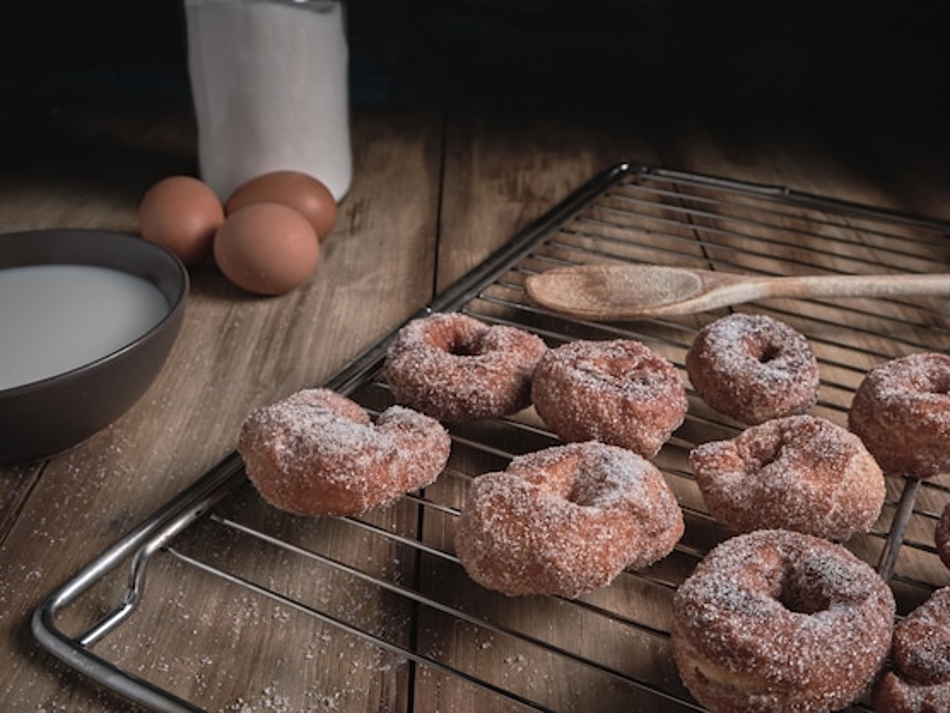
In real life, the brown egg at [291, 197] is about 5.1 centimetres long.
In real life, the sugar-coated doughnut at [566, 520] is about 7.9 centimetres long.
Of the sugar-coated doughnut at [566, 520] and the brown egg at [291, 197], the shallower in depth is the sugar-coated doughnut.
